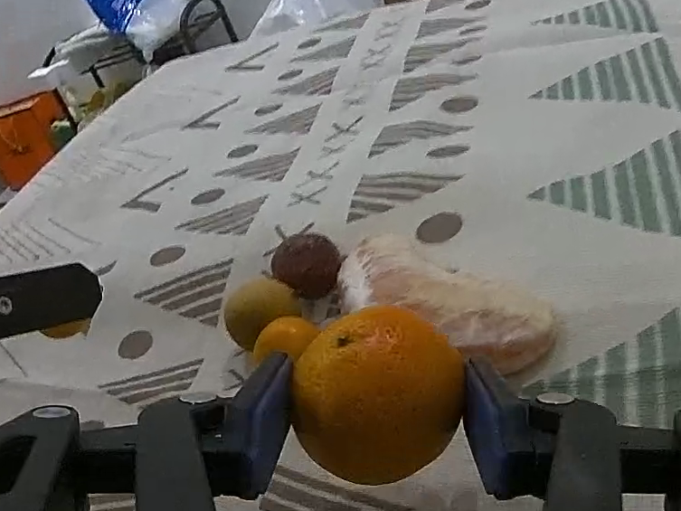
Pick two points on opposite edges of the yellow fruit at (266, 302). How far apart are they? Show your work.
Physical size ≈ 2.7 cm
Opposite edges: (227, 331), (288, 287)
Size in pixels = √((288 - 227)² + (331 - 287)²) = 75 px
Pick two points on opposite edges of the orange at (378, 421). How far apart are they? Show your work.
Physical size ≈ 3.3 cm
Opposite edges: (378, 307), (378, 484)
Size in pixels = 484 - 307 = 177 px
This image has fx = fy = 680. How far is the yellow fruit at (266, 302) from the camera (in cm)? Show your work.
Depth = focal length × physical size / size in pixels = 680 × 2.7 / 75 = 24.5 cm
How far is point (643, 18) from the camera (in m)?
0.34
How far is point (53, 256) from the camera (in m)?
0.35
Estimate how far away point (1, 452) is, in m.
0.07
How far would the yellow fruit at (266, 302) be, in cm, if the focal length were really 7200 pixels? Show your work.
Depth = focal length × physical size / size in pixels = 7200 × 2.7 / 75 = 259.2 cm
